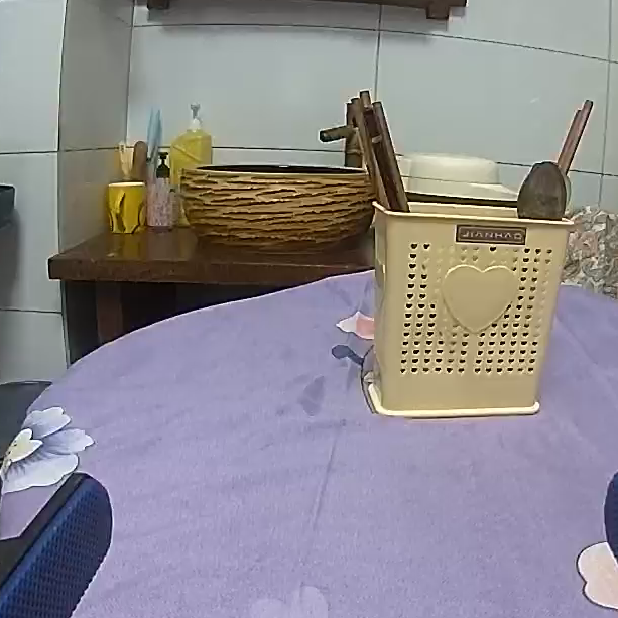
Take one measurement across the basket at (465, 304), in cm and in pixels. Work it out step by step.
Real span ≈ 13.6 cm
Edges: (375, 307), (553, 315)
Apparent span = √((553 − 375)² + (315 − 307)²) = 178 px
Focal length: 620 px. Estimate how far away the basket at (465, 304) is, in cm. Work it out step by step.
Distance from the camera = focal length × real span / apparent span = 620 × 13.6 / 178 = 47.4 cm
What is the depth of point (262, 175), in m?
1.013
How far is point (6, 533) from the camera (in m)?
0.281
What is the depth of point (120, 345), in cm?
56.7
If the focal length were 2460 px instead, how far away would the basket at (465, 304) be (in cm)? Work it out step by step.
Distance from the camera = focal length × real span / apparent span = 2460 × 13.6 / 178 = 188.0 cm
